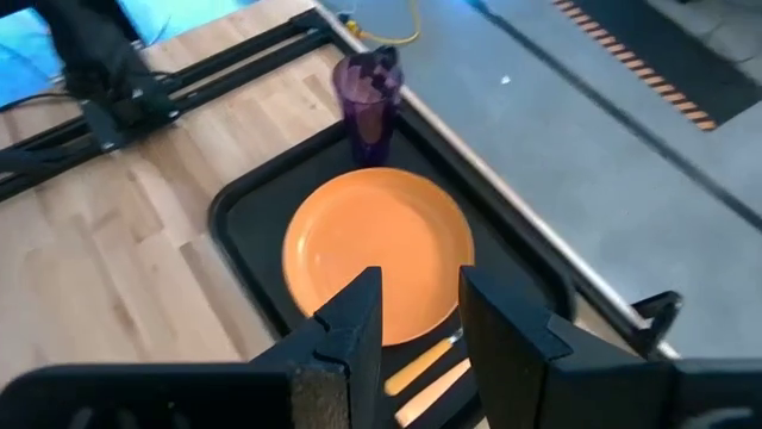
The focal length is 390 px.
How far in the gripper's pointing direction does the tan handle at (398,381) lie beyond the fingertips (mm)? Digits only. 271
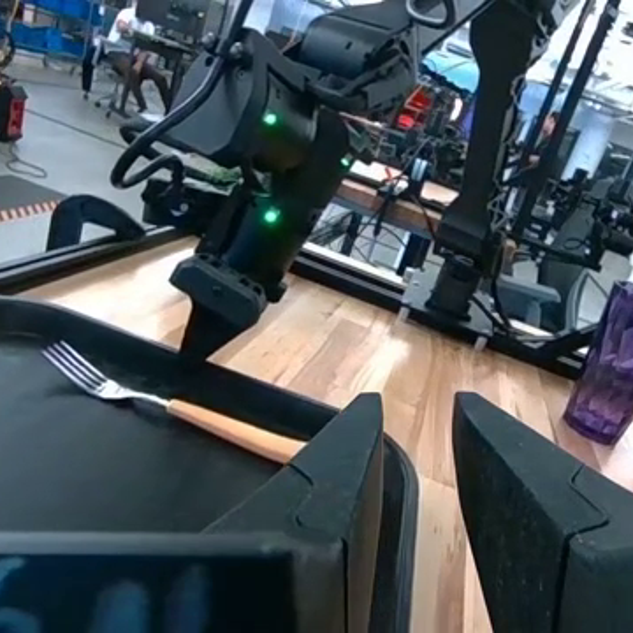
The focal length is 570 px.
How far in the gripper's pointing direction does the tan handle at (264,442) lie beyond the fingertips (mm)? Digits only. 240
